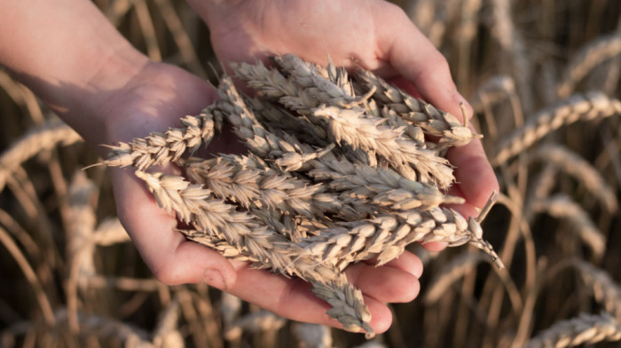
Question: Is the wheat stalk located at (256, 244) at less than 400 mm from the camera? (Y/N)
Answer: Y

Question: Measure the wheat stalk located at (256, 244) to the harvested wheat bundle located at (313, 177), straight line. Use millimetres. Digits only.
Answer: 44

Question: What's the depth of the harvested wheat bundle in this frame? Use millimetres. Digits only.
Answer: 314

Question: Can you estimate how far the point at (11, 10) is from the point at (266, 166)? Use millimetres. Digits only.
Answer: 163

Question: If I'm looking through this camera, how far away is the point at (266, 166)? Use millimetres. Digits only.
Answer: 301

